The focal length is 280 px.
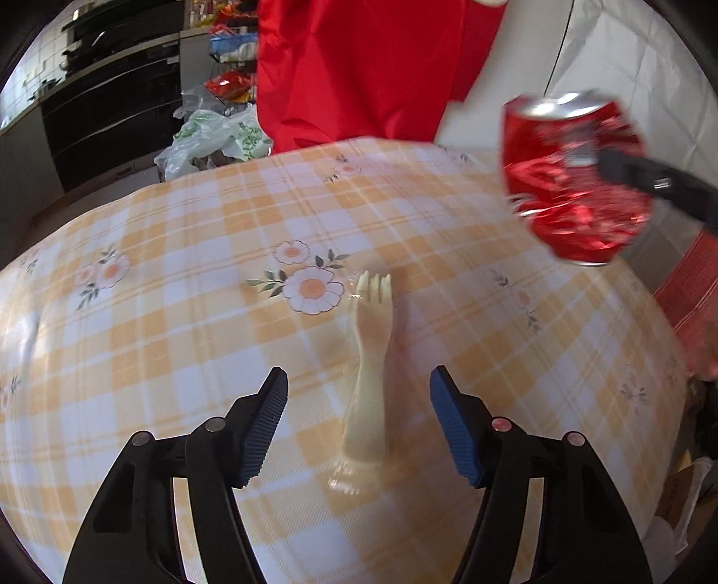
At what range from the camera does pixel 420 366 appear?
15.8cm

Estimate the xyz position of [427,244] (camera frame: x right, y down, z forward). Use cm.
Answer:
(6.1, -4.6, 22.8)

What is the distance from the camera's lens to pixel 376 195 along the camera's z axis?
0.263m

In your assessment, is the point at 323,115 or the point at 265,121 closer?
the point at 323,115

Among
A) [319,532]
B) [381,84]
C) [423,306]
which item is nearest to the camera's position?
[319,532]

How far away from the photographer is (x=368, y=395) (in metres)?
0.132

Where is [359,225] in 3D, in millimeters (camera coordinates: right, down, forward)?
(2, -62, 229)

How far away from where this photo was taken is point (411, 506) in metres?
0.107

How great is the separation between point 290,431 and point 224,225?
171mm

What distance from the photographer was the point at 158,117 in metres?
0.980

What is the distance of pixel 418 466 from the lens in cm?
12.2

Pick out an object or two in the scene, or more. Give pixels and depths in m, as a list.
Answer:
- crushed red can [574,179]: 0.108 m
- pale plastic fork [370,359]: 0.144 m
- table [188,278]: 0.170 m

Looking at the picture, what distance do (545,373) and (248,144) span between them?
88.5 cm

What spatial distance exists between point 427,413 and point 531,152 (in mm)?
160

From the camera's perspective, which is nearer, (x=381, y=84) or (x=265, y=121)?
(x=381, y=84)

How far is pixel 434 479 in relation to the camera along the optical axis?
0.386 ft

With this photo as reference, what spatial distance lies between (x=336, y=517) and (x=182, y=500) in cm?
7.8

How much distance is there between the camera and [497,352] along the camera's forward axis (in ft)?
0.563
